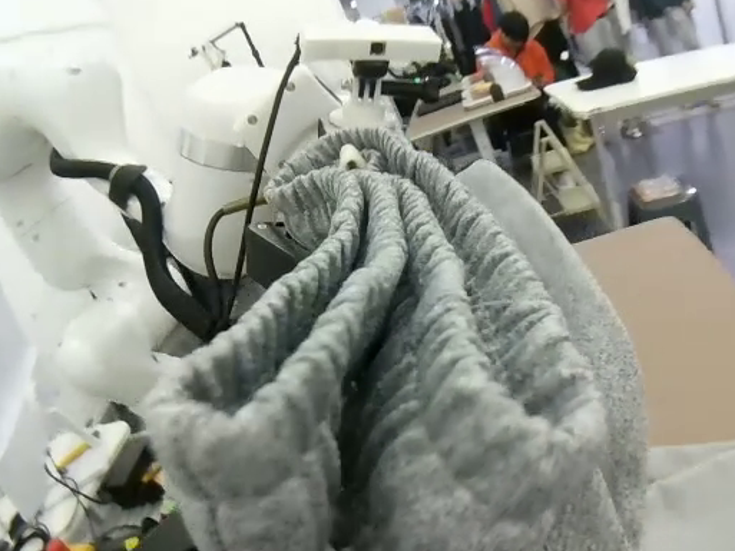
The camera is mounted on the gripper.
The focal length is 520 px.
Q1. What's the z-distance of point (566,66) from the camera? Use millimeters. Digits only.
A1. 3294

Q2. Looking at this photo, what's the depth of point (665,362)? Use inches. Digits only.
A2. 18.9

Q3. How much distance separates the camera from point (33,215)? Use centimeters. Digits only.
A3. 61.6

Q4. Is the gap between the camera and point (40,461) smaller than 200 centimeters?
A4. yes

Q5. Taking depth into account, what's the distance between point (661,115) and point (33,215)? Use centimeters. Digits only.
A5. 443.5

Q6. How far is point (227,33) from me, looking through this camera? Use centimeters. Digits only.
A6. 233.1

